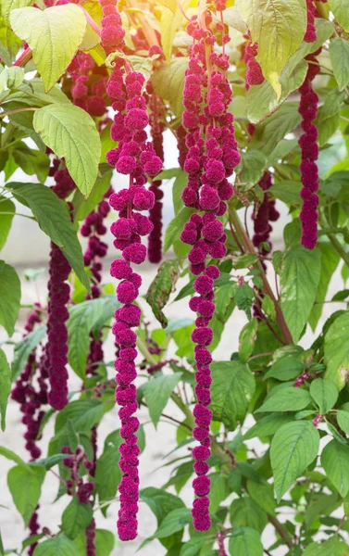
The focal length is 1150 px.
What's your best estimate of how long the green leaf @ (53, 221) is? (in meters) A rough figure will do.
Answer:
about 0.12 metres
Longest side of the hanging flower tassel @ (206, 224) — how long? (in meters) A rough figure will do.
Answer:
about 0.44 metres
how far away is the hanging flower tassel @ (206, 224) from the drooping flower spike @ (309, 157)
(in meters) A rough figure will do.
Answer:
about 0.25 metres
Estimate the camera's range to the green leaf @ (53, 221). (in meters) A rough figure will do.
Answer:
about 1.18 metres
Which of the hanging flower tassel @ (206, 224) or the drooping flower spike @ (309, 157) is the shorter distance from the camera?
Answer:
the hanging flower tassel
